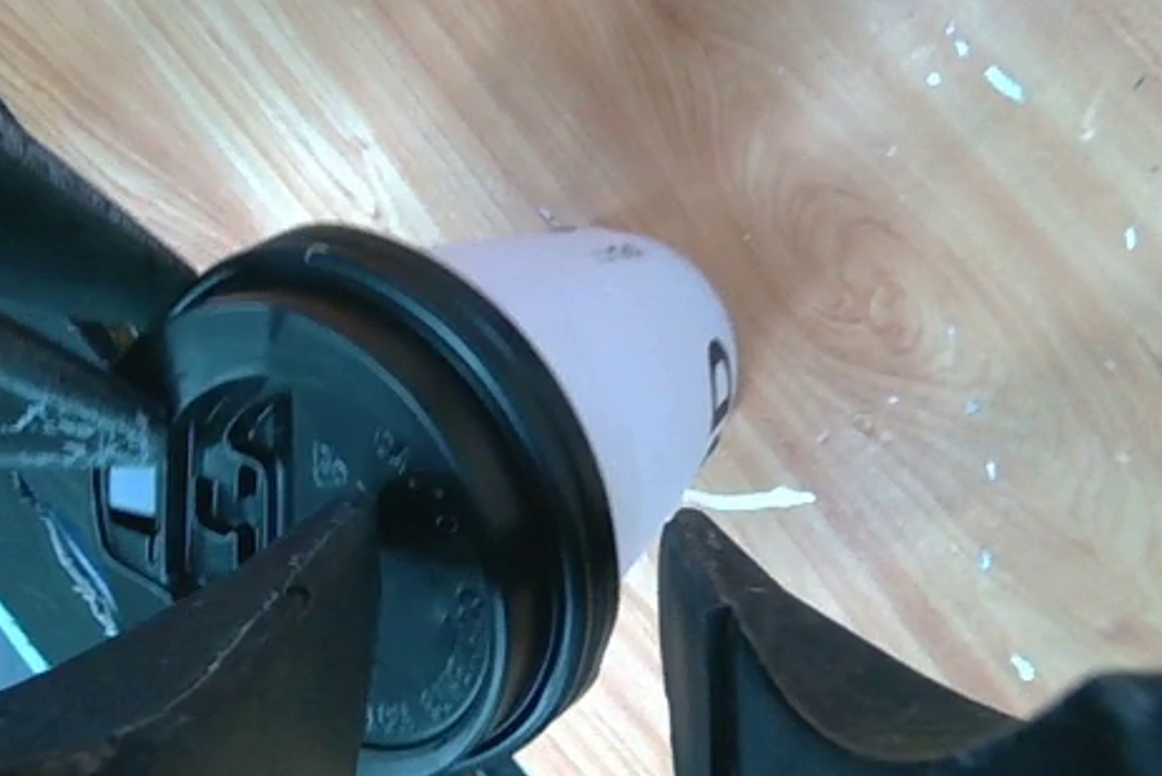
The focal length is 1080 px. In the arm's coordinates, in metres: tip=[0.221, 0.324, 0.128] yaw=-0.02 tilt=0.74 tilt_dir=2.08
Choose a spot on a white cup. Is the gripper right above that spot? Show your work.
White cup: pixel (611, 302)
Where the gripper would land: (516, 521)
Error right in the picture ≈ -0.007 m, after correcting for the viewing angle (in raw pixels, the point is right of the landing spot)
Error up in the picture ≈ 0.022 m
Picture right, in the arm's axes = (cos(yaw), sin(yaw)) = (cos(-0.02), sin(-0.02)) = (1.000, -0.020)
Picture up, in the arm's axes = (-sin(yaw), cos(yaw)) = (0.020, 1.000)
Move = error right · picture right + error up · picture up = -0.007 · (1.000, -0.020) + 0.022 · (0.020, 1.000) = (-0.007, 0.022) m
Goal = tip + move = (0.221, 0.324) + (-0.007, 0.022) = (0.214, 0.346) m
Length of the move = √((-0.007)² + 0.022²) = 0.023 m
Lined up (within 0.02 m)? 0.023 ≥ 0.02, so no
